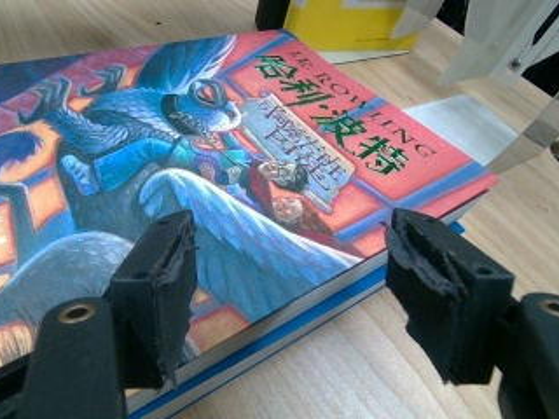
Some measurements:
* **distance camera to the colourful illustrated book @ 156,147:** 0.160 m
* **the pale metal bookend rack @ 537,56 distance from lens:** 0.323 m
* **the surface at 198,254 or the surface at 163,49 nearer camera:** The surface at 198,254
* **less depth (the surface at 313,248 vs the surface at 483,353):** The surface at 483,353
* **the surface at 16,370 z distance from camera:** 0.060 m
* **distance from camera to the surface at 255,304:** 0.121 m
* **the surface at 213,358 range from camera:** 0.122 m
